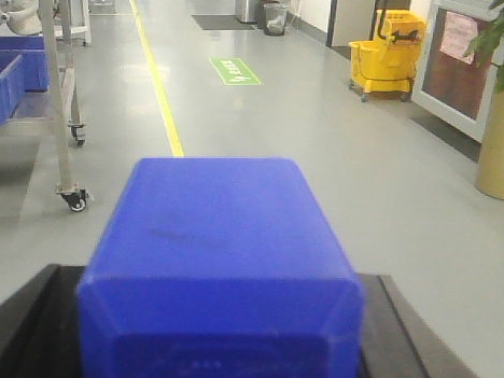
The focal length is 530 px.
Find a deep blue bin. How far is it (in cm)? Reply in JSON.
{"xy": [220, 291], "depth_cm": 7.8}
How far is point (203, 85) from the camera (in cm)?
362.0
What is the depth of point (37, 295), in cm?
9.7
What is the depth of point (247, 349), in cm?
7.5
